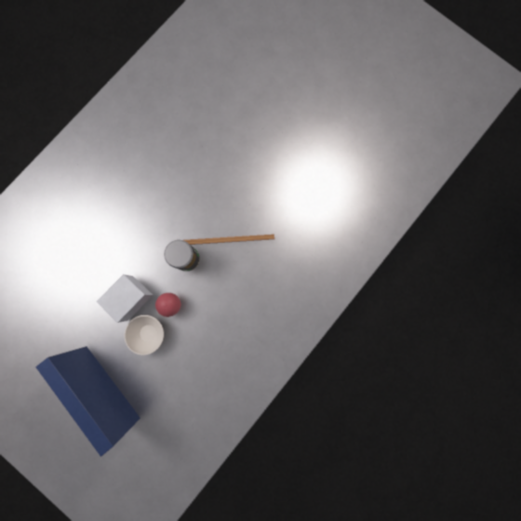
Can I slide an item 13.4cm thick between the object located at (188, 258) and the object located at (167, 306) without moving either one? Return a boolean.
False

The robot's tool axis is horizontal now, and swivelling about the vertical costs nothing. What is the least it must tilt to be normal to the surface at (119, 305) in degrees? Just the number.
90

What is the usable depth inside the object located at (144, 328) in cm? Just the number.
3.8

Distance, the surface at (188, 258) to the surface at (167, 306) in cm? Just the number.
14.4

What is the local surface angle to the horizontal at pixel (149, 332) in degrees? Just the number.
0

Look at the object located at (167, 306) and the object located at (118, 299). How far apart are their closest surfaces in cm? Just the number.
2.6

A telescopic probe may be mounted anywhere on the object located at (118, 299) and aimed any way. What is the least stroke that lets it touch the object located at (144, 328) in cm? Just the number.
1.5

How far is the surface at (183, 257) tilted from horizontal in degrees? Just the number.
1

